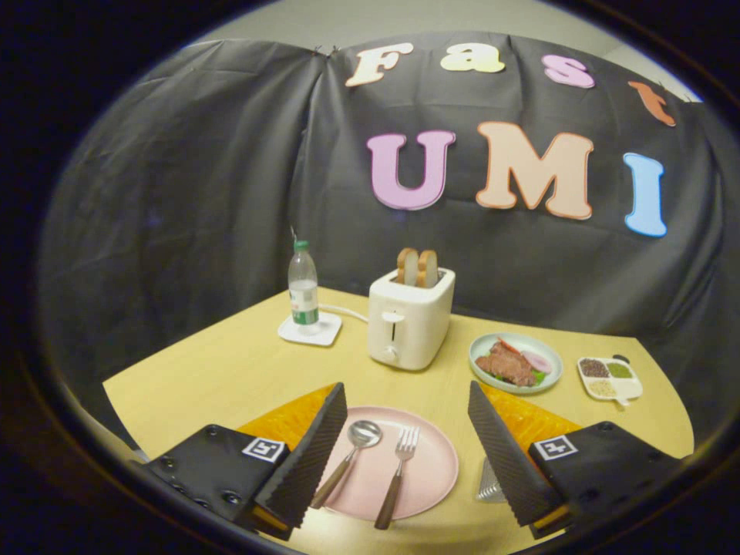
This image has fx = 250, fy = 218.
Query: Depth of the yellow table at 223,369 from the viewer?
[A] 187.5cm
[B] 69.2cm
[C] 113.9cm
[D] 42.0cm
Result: D
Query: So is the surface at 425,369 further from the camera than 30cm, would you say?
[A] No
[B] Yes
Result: B
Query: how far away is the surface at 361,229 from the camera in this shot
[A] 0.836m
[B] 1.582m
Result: A
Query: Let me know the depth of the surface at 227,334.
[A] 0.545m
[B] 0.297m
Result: A
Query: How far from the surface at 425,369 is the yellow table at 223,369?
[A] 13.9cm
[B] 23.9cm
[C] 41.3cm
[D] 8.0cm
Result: C
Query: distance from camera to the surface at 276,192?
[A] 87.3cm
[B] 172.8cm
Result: A
